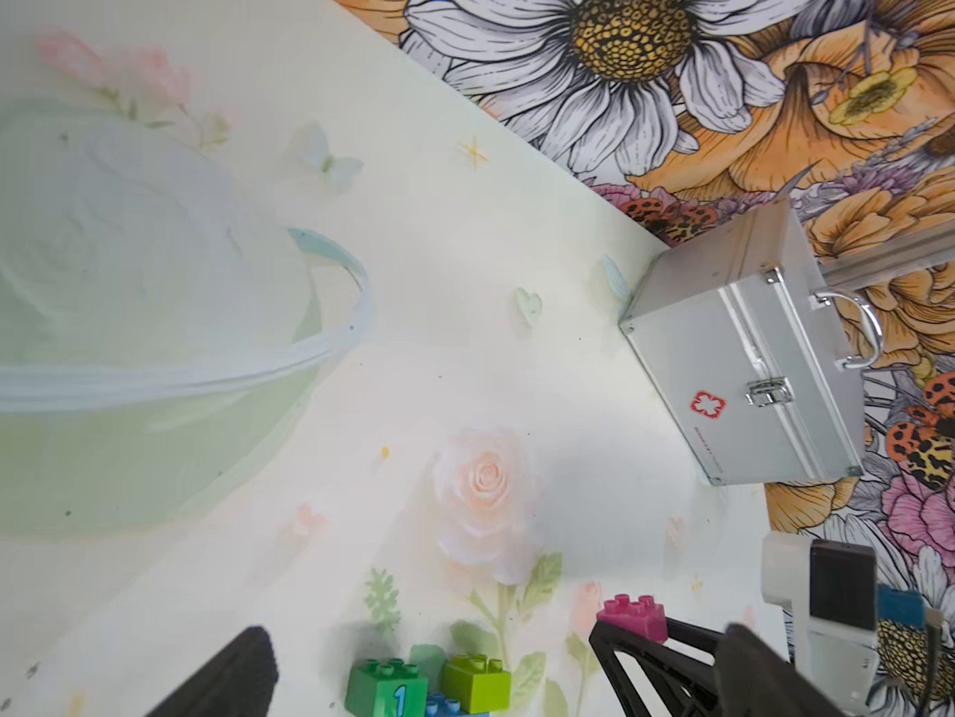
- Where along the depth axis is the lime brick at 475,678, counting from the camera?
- Around 27.6 cm.
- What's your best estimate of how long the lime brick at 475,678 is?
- Around 4.4 cm.
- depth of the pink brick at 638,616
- Around 28.0 cm.
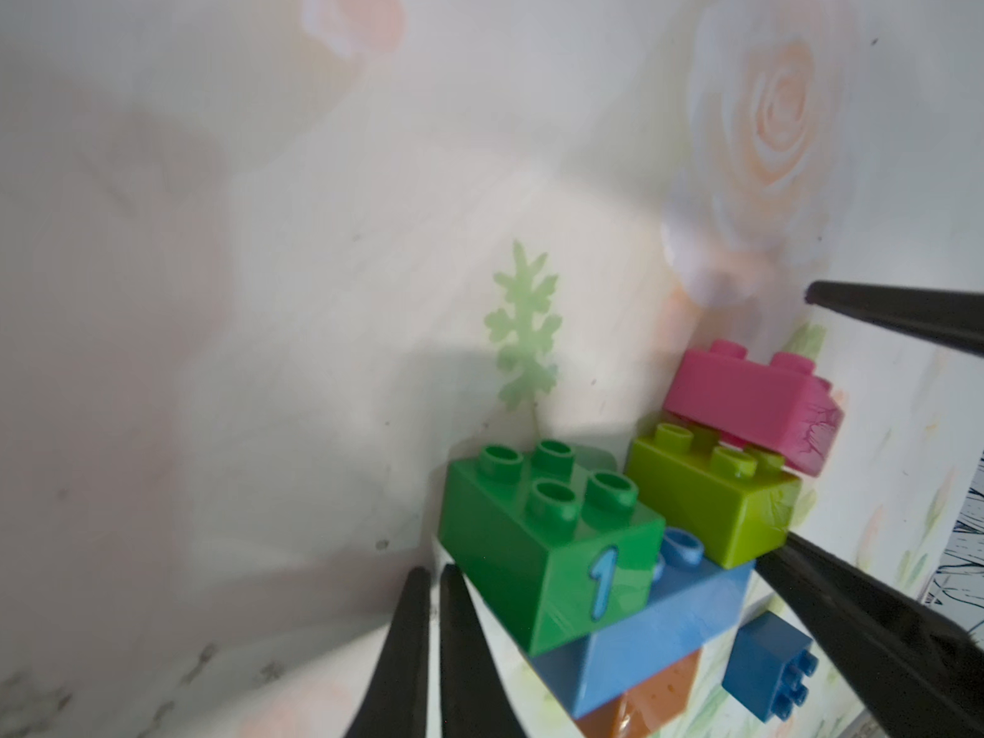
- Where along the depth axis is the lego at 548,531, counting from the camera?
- Around 7.3 cm.
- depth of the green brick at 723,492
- Around 10.4 cm.
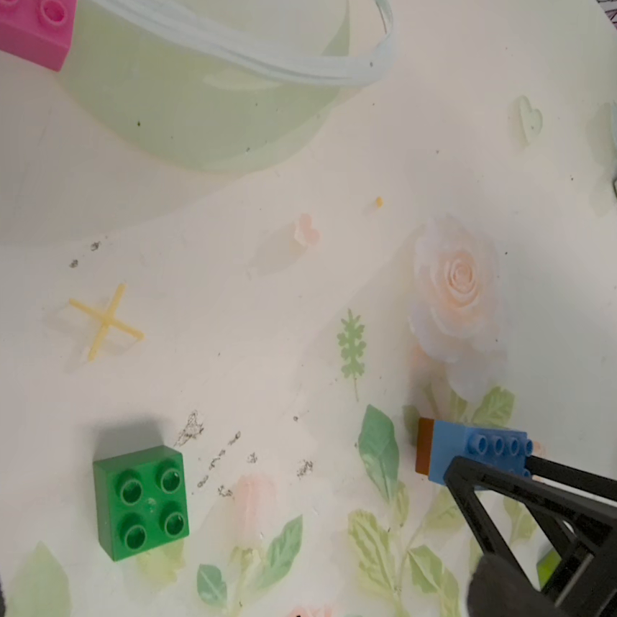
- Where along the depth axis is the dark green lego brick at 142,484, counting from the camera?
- Around 18.3 cm.
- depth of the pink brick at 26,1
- Around 17.4 cm.
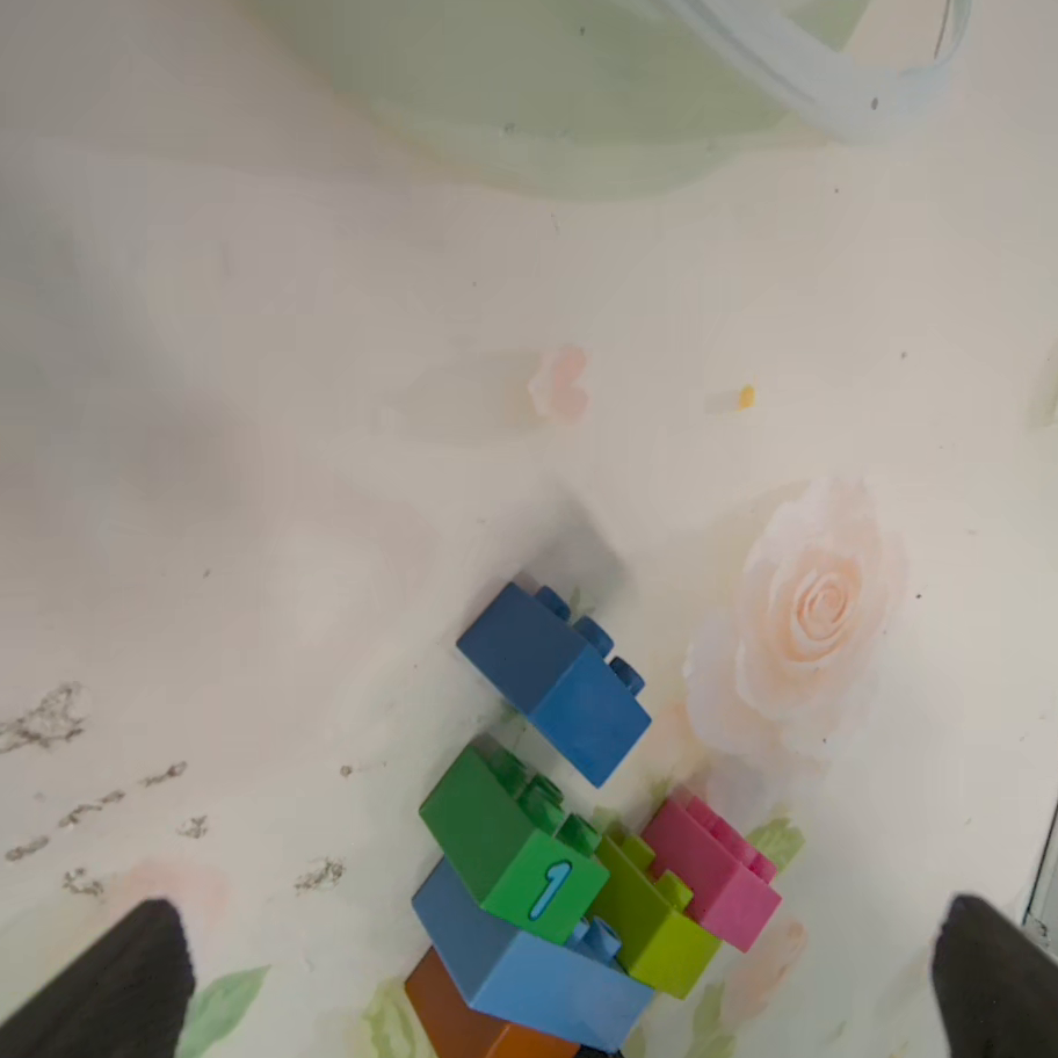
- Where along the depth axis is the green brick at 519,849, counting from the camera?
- Around 16.9 cm.
